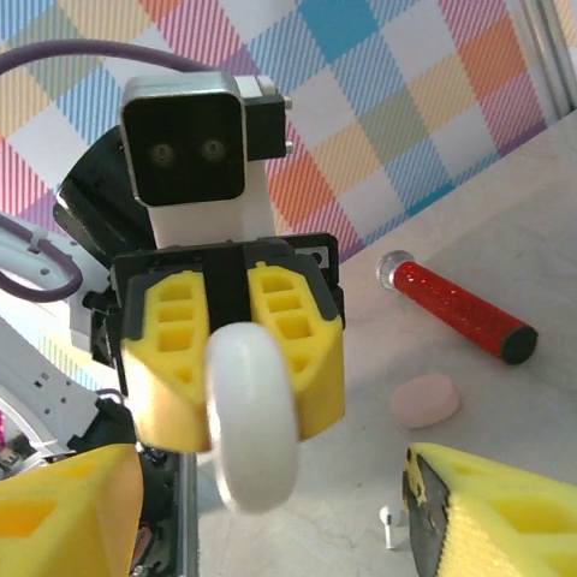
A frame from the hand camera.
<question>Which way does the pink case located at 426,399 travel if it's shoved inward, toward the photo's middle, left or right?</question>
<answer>left</answer>
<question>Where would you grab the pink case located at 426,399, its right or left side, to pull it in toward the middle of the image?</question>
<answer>left</answer>
